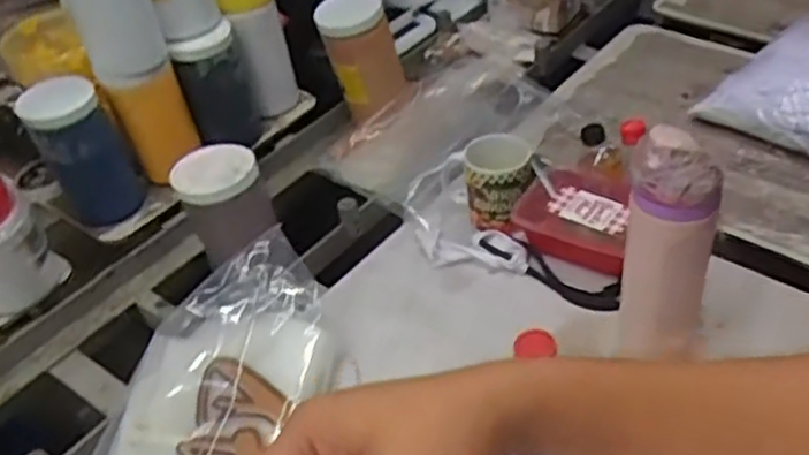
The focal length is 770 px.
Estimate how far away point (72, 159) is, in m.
0.97
